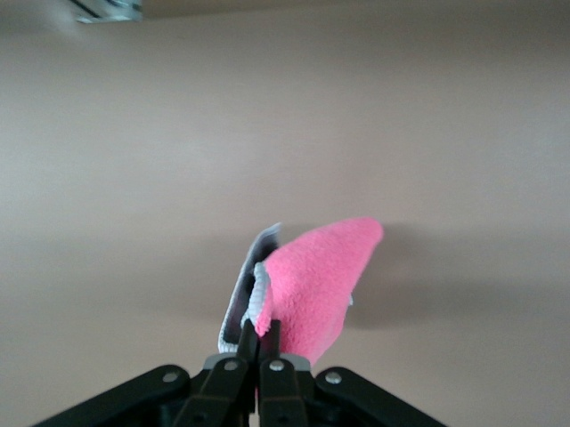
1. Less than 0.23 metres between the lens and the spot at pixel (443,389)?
No
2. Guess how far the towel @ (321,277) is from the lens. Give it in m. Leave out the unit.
0.186
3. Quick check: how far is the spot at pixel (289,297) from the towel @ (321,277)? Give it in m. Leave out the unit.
0.026
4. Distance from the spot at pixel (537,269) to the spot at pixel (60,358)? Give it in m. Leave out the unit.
0.666
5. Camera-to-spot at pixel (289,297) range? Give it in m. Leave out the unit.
0.168
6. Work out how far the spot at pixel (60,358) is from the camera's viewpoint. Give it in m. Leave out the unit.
0.509
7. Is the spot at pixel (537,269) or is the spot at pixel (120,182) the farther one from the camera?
spot at pixel (120,182)
